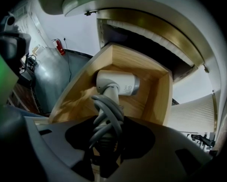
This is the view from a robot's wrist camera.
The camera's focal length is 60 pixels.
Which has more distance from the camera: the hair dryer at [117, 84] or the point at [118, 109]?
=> the hair dryer at [117, 84]
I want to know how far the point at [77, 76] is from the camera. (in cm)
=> 11.9 centimeters
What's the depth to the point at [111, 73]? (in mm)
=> 134 millimeters
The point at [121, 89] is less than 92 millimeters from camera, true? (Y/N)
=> N
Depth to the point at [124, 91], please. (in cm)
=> 13.9 centimeters
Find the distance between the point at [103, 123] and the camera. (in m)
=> 0.078 meters
